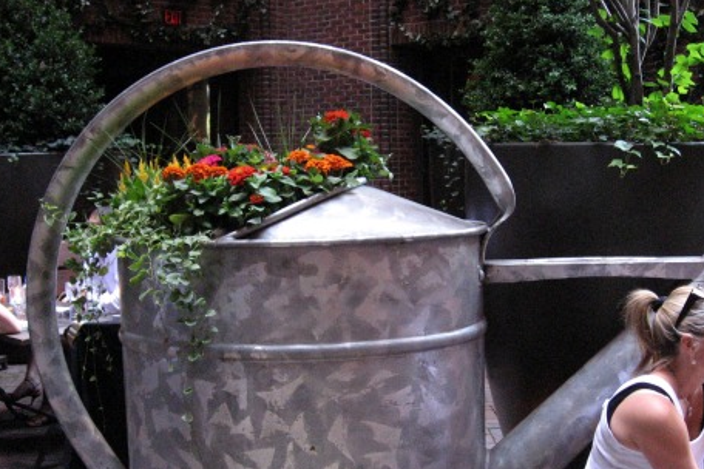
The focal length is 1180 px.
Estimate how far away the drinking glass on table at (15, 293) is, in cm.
643.6
